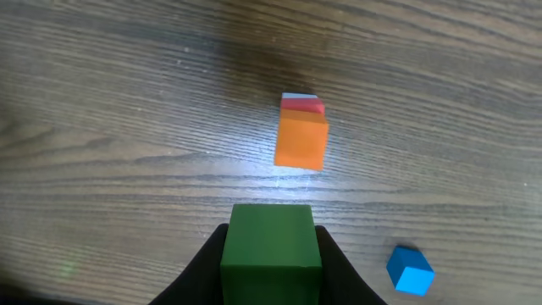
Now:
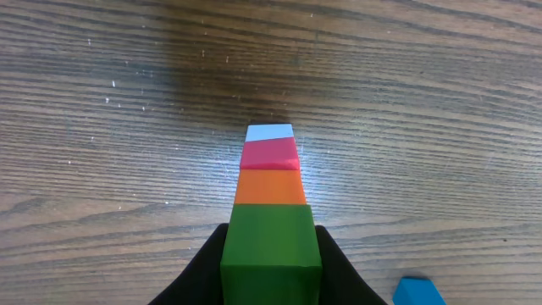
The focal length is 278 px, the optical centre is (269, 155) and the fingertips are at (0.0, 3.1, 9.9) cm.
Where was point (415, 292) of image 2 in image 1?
[407, 262]
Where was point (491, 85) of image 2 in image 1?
[476, 80]
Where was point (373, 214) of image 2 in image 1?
[376, 182]
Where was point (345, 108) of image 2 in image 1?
[359, 87]
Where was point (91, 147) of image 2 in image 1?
[158, 99]
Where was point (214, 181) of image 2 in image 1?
[249, 138]
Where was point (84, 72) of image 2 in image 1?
[166, 39]
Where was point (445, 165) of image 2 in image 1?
[437, 144]
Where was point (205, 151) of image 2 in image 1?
[246, 111]
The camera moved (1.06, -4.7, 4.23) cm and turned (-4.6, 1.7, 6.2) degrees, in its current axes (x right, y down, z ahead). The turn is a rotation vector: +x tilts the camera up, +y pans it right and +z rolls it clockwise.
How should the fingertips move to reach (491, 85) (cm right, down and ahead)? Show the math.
In image 1: (476, 80)
Lens distortion: small
With the camera's turn undone = (476, 80) rotated by (4.6, -1.7, -6.2) degrees = (459, 35)
Disparity in y = 35 - 85 = -50 px
Pixels from centre = 35 - 155 = -120 px
Depth = (focal length * move down - pixels from centre * move ahead) / disparity = (278 * (-4.7) - (-120) * 4.23) / (-50) = (-1306.6 - (-507.6)) / (-50) = -799 / (-50) = 16.0 cm
Right of the camera = (x - centre x) * depth / focal length = (491 - 269) * 16.0 / 278 = 12.8 cm
Down from the camera = (y - centre y) * depth / focal length = (85 - 155) * 16.0 / 278 = -4.0 cm
From the fingertips = (right, down, depth) - fingertips = (12.8, -4.0, 16.0) - (0.0, 3.1, 9.9) = (12.8, -7.1, 6.1) cm
Would closing now pinch that exact spot? no
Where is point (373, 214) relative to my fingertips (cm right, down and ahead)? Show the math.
In image 1: (376, 182)
Lens distortion: small
With the camera's turn undone = (376, 182) rotated by (4.6, -1.7, -6.2) degrees = (367, 148)
Disparity in y = 148 - 214 = -66 px
Pixels from centre = 148 - 155 = -7 px
Depth = (focal length * move down - pixels from centre * move ahead) / disparity = (278 * (-4.7) - (-7) * 4.23) / (-66) = (-1306.6 - (-29.61)) / (-66) = -1276.99 / (-66) = 19.3 cm
Right of the camera = (x - centre x) * depth / focal length = (373 - 269) * 19.3 / 278 = 7.2 cm
Down from the camera = (y - centre y) * depth / focal length = (214 - 155) * 19.3 / 278 = 4.1 cm
From the fingertips = (right, down, depth) - fingertips = (7.2, 4.1, 19.3) - (0.0, 3.1, 9.9) = (7.2, 1.0, 9.4) cm
Would closing now pinch that exact spot? no
